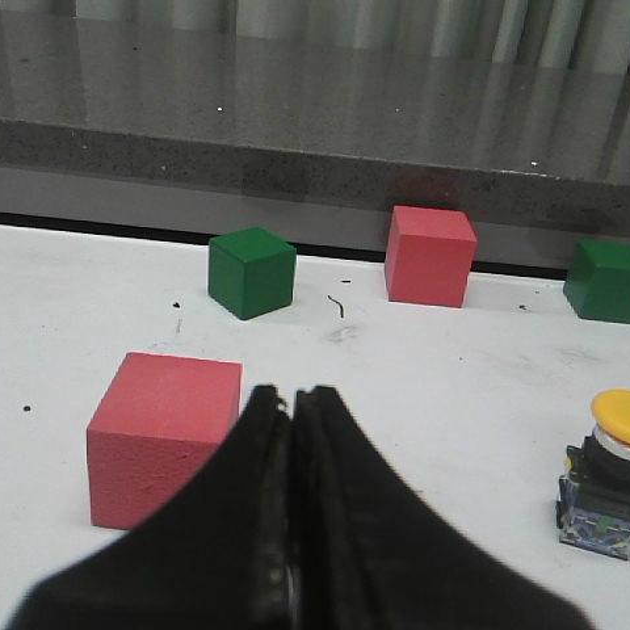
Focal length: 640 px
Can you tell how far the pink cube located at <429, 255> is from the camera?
The depth is 0.498 m.

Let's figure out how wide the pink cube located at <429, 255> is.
0.067 m

